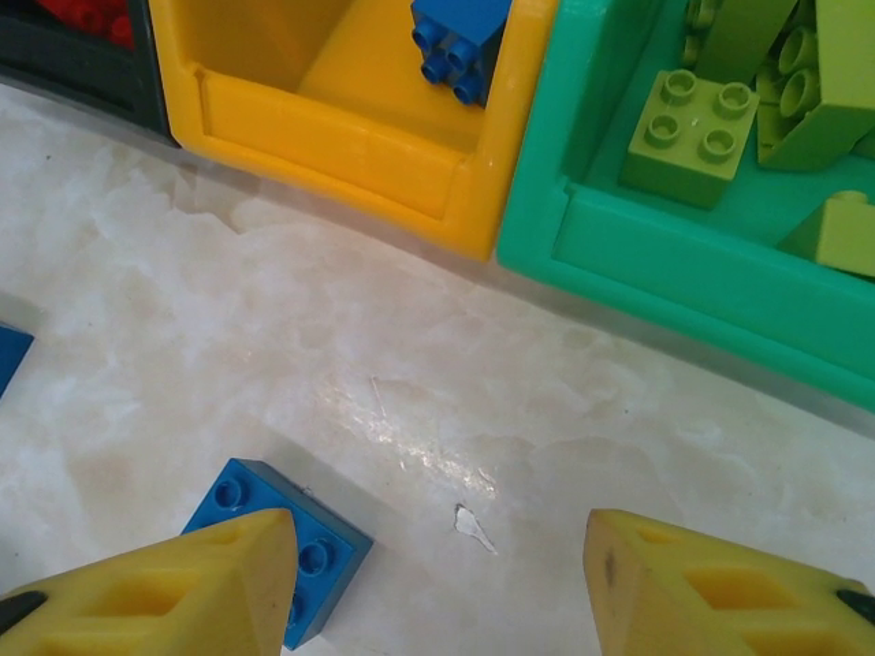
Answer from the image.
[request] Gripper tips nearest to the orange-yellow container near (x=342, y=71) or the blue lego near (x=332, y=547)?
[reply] The blue lego
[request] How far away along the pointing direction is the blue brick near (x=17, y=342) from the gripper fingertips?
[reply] 115 millimeters
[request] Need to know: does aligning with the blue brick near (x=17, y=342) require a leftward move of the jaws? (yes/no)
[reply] Yes
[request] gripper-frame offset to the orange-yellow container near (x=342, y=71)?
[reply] 38 millimeters left / 74 millimeters up / 171 millimeters forward
